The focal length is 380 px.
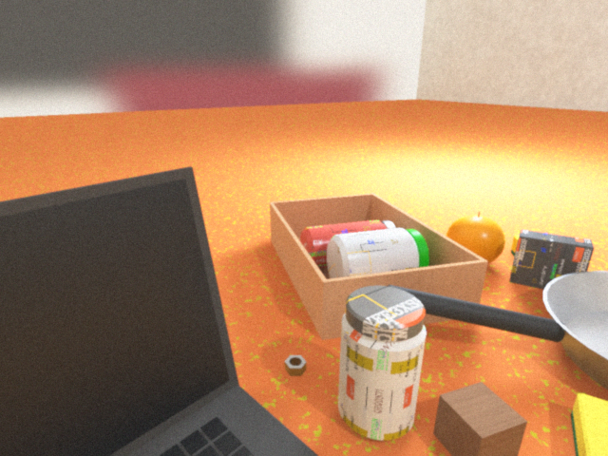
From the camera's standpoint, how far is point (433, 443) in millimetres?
319

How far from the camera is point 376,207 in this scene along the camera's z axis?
2.342 feet

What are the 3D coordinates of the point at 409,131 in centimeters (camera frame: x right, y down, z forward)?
(56.6, -52.6, 213.0)

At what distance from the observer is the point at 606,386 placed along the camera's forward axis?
0.380 meters

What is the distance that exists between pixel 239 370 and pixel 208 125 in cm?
246.1

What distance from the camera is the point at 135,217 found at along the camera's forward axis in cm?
27.8

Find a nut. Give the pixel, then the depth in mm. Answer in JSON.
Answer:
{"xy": [297, 368], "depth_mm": 380}

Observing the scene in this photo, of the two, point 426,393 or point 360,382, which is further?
point 426,393

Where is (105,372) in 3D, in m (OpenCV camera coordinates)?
(-0.146, 0.106, 0.267)

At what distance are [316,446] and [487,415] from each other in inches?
5.20

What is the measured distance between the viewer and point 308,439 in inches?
12.47

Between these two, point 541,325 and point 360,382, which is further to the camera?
point 541,325

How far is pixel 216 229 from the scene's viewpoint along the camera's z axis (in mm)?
760

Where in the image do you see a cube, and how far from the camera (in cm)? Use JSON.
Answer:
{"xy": [478, 423], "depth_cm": 28.9}

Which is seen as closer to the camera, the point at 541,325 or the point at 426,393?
the point at 426,393

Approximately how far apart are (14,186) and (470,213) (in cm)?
126.7

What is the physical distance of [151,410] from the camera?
11.57 inches

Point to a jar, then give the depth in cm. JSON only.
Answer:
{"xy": [381, 361], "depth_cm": 28.5}

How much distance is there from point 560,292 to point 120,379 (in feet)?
1.610

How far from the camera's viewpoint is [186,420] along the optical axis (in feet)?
1.031
